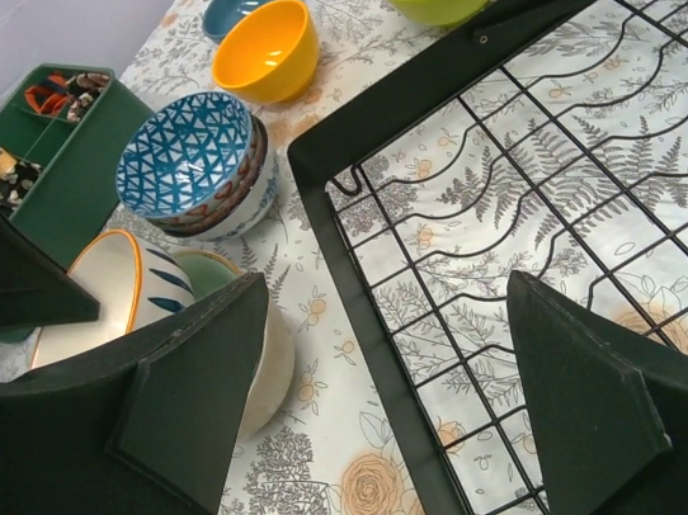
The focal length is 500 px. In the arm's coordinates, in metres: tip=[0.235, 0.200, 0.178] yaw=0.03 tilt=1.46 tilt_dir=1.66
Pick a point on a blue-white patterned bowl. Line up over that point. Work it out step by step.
Blue-white patterned bowl: at (184, 157)
Spot straight below the gripper: (521, 398)
Offset right in the picture ≈ -0.248 m
Offset up in the picture ≈ 0.212 m
Picture right, in the arm's axes = (cos(yaw), sin(yaw)) = (cos(0.03), sin(0.03)) = (1.000, 0.030)
Picture up, in the arm's axes = (-sin(yaw), cos(yaw)) = (-0.030, 1.000)
Move = offset right · picture right + offset up · picture up = -0.248 · (1.000, 0.030) + 0.212 · (-0.030, 1.000) = (-0.254, 0.205) m
Goal = tip + move = (0.235, 0.200) + (-0.254, 0.205) = (-0.019, 0.405) m
Distance to move = √((-0.254)² + 0.205²) = 0.326 m
Lined up to begin with (within 0.02 m)? 0.326 ≥ 0.02, so no
